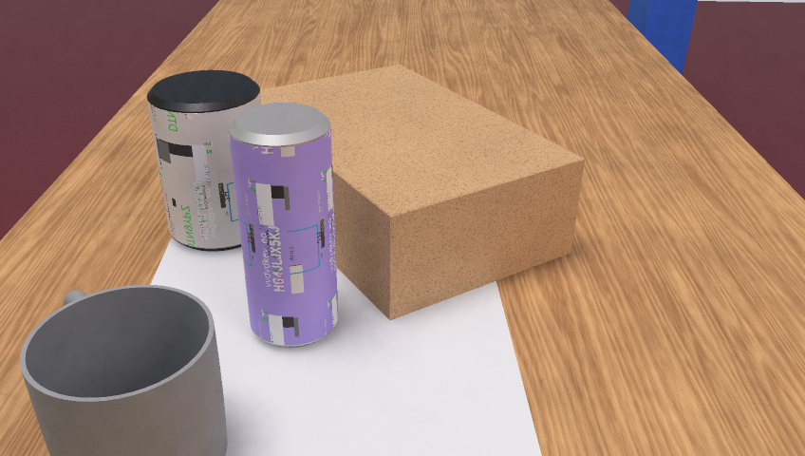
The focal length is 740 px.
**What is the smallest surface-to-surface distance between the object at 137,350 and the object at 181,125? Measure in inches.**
5.0 in

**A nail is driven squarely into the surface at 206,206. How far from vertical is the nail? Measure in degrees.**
90 degrees

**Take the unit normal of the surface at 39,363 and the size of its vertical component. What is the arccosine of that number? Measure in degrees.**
90 degrees

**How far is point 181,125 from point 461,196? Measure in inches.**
7.3 in

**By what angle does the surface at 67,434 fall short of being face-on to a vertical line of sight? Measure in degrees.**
89 degrees

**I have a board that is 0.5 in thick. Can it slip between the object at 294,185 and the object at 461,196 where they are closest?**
yes

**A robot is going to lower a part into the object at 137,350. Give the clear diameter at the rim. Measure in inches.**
3.0 in

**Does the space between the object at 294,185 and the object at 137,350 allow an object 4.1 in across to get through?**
no

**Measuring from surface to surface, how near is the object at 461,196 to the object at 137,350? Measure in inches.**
4.7 in

